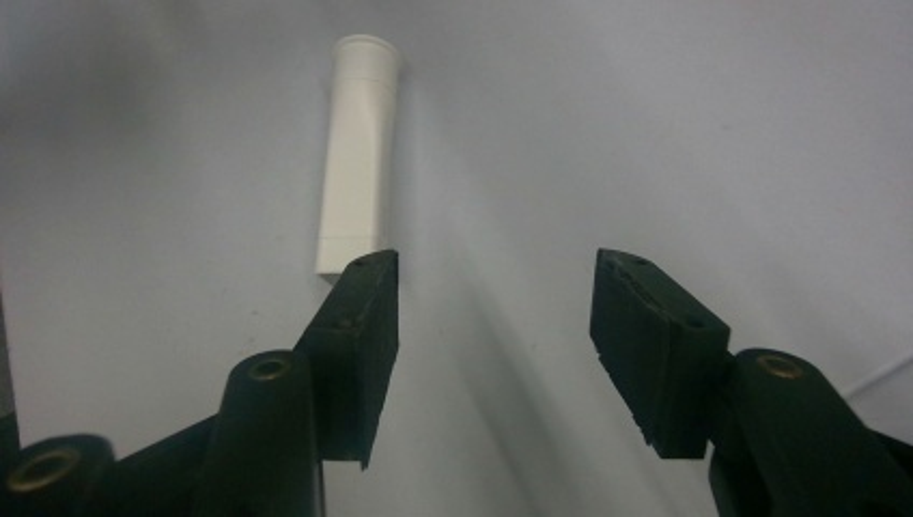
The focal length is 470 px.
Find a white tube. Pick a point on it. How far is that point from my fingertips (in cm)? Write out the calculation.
Where the fingertips would meet: at (492, 285), depth ≈ 11.2 cm
White tube: at (360, 151), depth ≈ 16.2 cm
Forward = object depth - fingertip depth = 16.2 - 11.2 = 5.0 cm
Right of the fingertips ≈ -4.2 cm
Down from the fingertips ≈ -4.3 cm
Total distance = √(forward² + right² + down²) = √(5.0² + (-4.2)² + (-4.3)²) = 7.8 cm
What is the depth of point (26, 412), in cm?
15.6
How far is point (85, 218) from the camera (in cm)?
18.1
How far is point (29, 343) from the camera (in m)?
0.165
